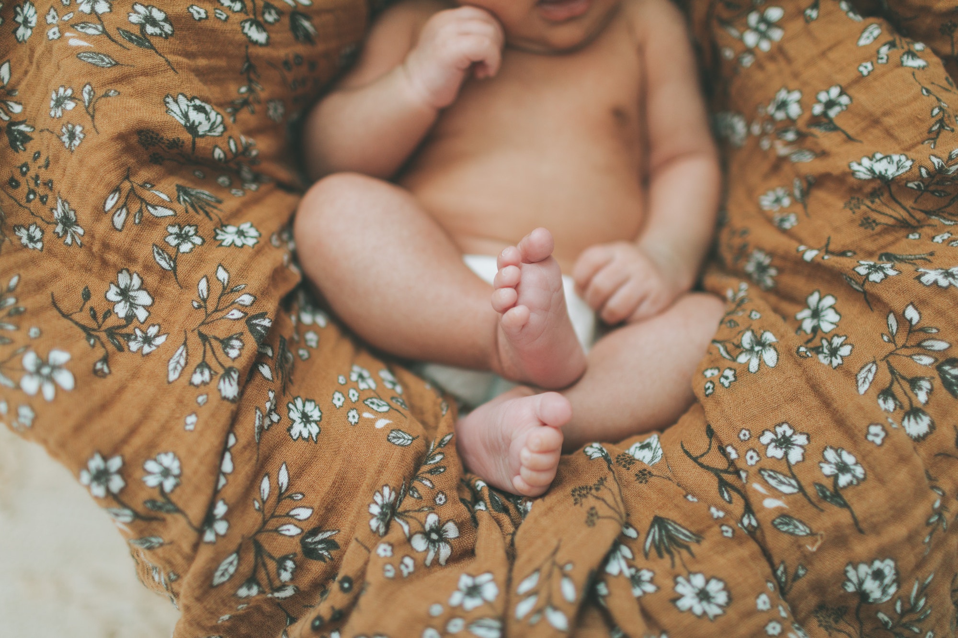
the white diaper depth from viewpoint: 34 centimetres.
